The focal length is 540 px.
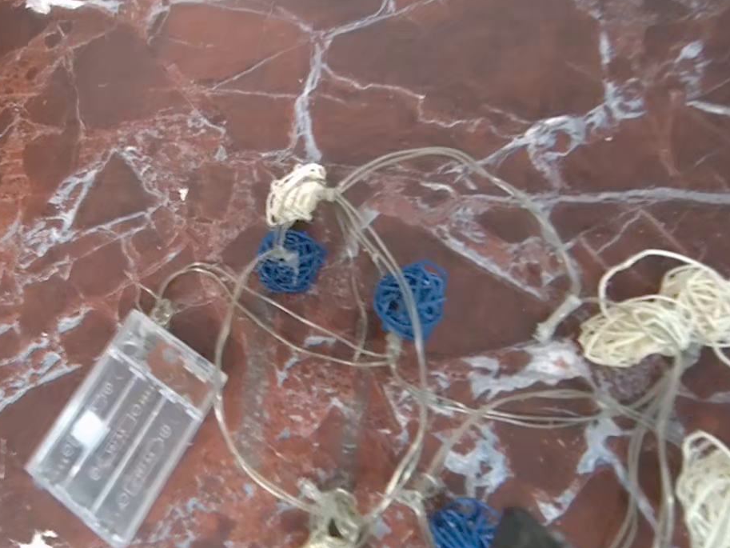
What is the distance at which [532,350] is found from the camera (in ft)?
0.905

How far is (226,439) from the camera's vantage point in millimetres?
238

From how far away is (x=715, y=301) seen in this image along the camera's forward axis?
27.0 cm

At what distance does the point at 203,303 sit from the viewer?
10.03 inches

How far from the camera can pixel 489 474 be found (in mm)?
256

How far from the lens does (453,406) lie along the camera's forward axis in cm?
26.1

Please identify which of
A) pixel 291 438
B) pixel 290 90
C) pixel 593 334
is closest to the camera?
pixel 291 438

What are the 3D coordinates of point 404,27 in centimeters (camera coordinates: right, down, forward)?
(2.1, -13.5, 32.3)

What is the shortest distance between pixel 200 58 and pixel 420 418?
215mm

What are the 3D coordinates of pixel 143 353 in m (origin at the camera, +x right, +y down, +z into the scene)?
(-0.098, 0.033, 0.225)

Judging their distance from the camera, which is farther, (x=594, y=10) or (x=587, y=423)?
(x=594, y=10)

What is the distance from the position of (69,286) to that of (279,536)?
0.477 feet

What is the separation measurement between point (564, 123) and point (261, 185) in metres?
0.162

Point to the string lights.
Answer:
(411, 297)

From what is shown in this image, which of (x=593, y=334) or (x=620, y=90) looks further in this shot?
(x=620, y=90)

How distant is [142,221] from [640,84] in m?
0.274

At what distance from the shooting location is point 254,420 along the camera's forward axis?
0.244m

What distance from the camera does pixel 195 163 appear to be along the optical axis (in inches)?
10.84
